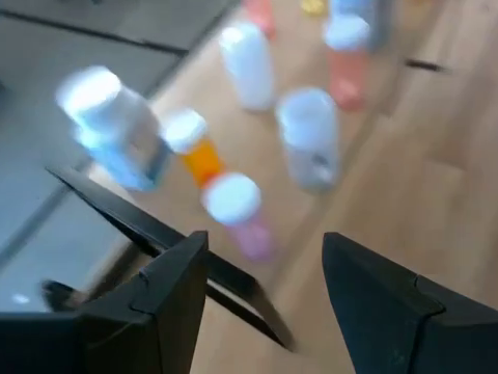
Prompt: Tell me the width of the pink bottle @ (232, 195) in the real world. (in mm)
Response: About 21 mm

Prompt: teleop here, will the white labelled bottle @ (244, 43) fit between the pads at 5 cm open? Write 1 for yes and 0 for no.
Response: 1

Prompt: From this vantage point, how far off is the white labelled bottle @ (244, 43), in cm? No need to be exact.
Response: About 24 cm

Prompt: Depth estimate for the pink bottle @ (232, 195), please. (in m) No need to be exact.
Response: About 0.17 m

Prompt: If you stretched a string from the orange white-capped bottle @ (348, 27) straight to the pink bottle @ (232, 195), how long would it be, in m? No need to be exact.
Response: About 0.14 m

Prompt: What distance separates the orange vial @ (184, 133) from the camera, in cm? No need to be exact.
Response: About 20 cm

